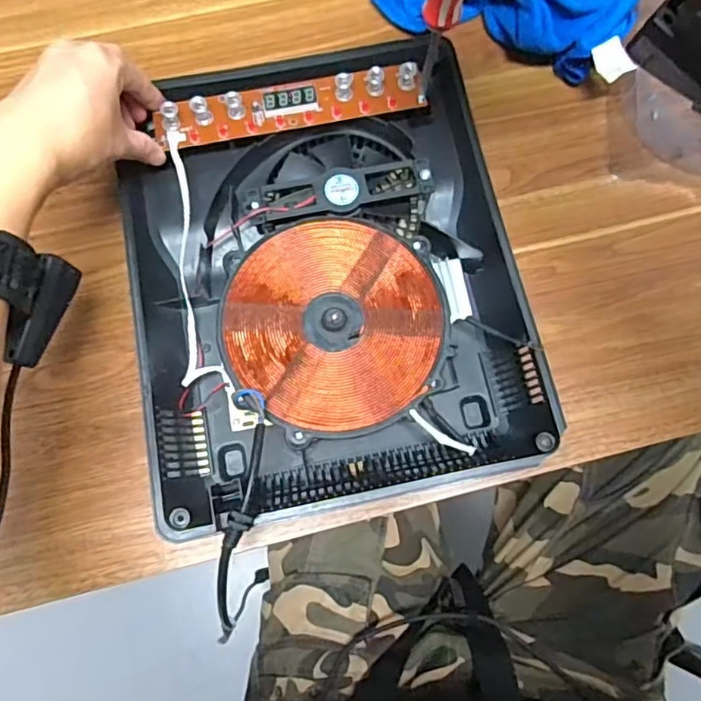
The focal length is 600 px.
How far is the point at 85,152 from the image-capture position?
361 mm

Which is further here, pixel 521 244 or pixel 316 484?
pixel 521 244

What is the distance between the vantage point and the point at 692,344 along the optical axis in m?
0.470

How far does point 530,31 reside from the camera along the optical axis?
1.667 ft

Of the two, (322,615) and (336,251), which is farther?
(322,615)

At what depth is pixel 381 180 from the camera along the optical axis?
48.4 cm

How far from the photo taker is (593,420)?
45.5 centimetres

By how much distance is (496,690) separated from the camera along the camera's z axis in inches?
19.60

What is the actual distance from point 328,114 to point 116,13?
0.827 ft

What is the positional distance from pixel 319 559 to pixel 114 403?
255mm

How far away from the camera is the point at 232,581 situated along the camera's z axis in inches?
42.30

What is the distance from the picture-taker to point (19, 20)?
547 mm

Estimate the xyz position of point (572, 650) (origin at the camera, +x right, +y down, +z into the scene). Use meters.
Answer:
(0.200, 0.271, 0.539)

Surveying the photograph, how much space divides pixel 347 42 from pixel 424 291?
0.274 metres

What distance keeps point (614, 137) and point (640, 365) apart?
0.205 meters

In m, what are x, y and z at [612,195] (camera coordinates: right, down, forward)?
(0.222, -0.131, 0.507)

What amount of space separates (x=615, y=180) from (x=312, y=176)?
26.1 centimetres

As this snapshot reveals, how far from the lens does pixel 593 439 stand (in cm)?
45.1

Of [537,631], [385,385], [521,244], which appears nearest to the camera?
[385,385]

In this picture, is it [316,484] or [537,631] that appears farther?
[537,631]

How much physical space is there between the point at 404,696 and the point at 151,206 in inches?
17.93

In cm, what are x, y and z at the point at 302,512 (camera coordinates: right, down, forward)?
(-3.5, 11.7, 43.0)

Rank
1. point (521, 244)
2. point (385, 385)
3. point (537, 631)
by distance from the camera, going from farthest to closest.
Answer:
point (537, 631)
point (521, 244)
point (385, 385)
